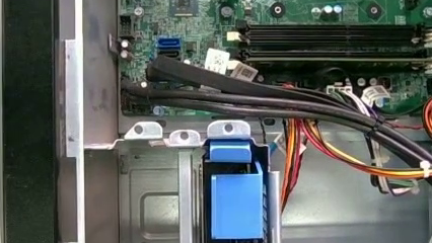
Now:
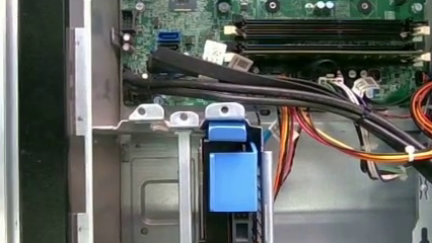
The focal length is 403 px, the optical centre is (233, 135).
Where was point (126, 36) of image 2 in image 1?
[124, 43]
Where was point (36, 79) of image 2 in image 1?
[21, 96]
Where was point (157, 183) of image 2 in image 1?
[157, 196]
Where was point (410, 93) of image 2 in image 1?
[421, 102]
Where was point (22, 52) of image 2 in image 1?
[7, 66]
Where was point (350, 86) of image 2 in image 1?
[359, 95]
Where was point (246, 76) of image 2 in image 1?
[251, 86]
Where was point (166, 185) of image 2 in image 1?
[167, 198]
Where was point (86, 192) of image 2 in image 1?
[78, 217]
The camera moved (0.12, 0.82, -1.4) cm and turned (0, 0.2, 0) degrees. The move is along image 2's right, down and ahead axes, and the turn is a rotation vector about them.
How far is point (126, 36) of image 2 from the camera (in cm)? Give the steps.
Same point in image 1: (124, 43)
Lens distortion: small
Corrected for the turn = (124, 43) rotated by (0, -0.2, 0) degrees = (122, 43)
Shift in y = 43 - 36 = 7 px, too small to triangulate
Estimated depth: about 30.2 cm
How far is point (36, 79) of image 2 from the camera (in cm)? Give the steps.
Same point in image 1: (21, 96)
Lens distortion: small
Corrected for the turn = (21, 96) rotated by (0, -0.2, 0) degrees = (19, 96)
Shift in x = 19 - 36 = -17 px
Pixels from centre = 19 - 233 = -214 px
Depth = (focal length * move right - pixels from centre * move ahead) / shift = (403 * 0.12 - (-214) * (-1.4)) / (-17) = (48.36 - 299.6) / (-17) = -251.24 / (-17) = 14.8 cm
